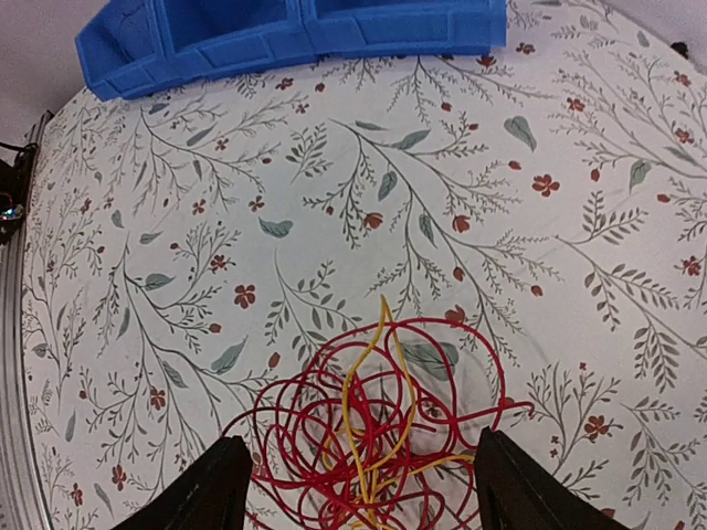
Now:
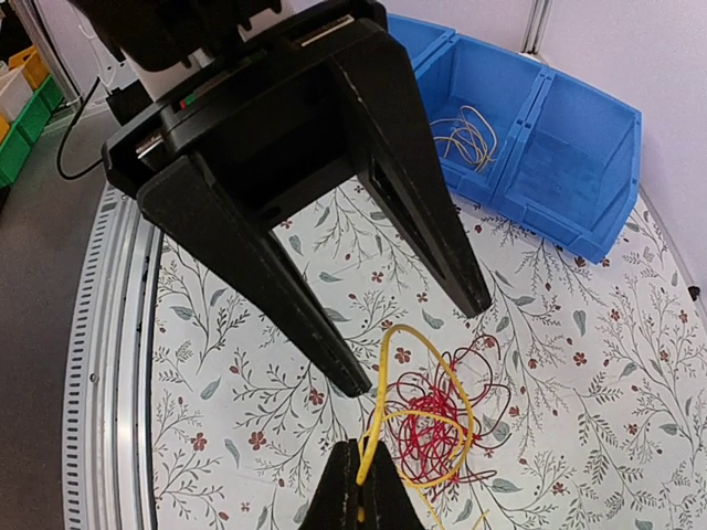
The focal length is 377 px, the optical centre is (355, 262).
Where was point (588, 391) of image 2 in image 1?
[584, 231]
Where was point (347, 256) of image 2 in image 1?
[165, 202]
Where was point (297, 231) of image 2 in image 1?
[118, 204]
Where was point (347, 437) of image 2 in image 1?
[204, 445]
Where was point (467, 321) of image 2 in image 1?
[328, 205]
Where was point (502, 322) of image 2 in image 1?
[385, 184]
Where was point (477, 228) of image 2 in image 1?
[319, 87]
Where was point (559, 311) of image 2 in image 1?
[478, 131]
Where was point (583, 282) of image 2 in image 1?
[503, 81]
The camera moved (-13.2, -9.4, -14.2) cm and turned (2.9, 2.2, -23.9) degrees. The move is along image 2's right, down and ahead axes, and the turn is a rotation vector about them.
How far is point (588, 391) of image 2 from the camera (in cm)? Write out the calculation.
In image 1: (584, 231)
Lens distortion: too large to triangulate
Depth by eye ≈ 33.7 cm
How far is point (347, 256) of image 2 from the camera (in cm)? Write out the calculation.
In image 1: (165, 202)
Lens distortion: too large to triangulate
Depth by eye ≈ 43.1 cm
